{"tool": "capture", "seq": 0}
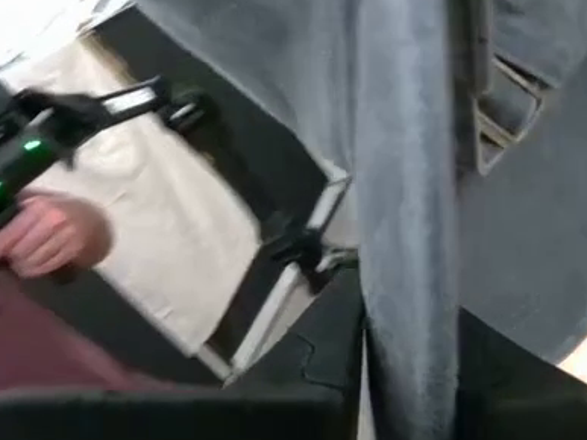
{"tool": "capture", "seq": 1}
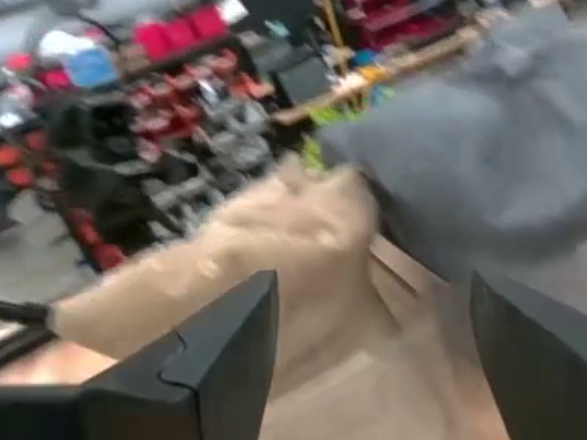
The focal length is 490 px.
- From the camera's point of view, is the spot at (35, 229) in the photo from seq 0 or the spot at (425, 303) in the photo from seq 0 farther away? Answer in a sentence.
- That's the spot at (35, 229) in the photo from seq 0.
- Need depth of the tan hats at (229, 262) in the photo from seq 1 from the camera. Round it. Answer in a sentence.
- The depth is 25cm.
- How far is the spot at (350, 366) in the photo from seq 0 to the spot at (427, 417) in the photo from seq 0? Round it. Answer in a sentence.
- The distance is about 2cm.
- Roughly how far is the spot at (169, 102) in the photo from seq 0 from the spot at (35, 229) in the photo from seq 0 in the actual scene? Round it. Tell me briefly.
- 27cm or so.
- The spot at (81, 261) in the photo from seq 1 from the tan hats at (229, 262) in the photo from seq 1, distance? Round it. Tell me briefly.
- About 283cm, straight-line.
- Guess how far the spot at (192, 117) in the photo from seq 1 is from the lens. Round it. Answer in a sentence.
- It's roughly 235cm from the lens.
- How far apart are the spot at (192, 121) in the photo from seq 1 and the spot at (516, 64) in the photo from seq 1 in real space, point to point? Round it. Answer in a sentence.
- The distance is about 219cm.
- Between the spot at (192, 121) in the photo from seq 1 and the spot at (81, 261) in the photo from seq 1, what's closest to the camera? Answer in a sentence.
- The spot at (192, 121) in the photo from seq 1 is closer to the camera.
